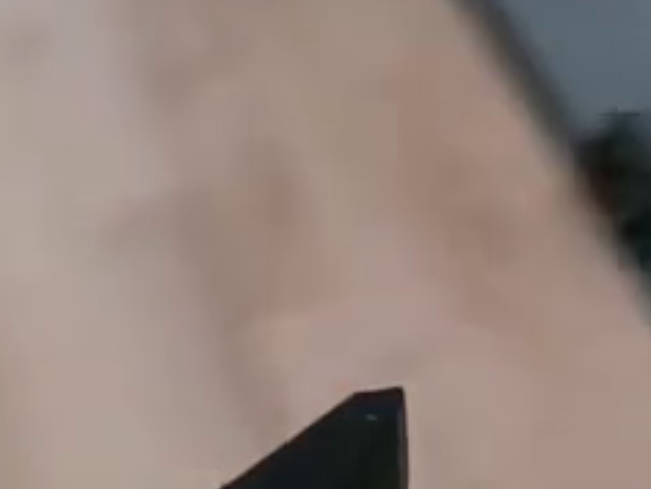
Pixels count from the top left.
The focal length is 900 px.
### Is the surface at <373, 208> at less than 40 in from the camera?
Yes.

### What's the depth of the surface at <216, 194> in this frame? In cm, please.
Roughly 45.8 cm from the viewpoint.

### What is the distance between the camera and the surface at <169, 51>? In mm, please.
It's 511 mm away.

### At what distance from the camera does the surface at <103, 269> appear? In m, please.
0.427 m.

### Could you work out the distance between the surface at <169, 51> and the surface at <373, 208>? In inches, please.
Roughly 5.7 in in a straight line.

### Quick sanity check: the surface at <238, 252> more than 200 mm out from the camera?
Yes.

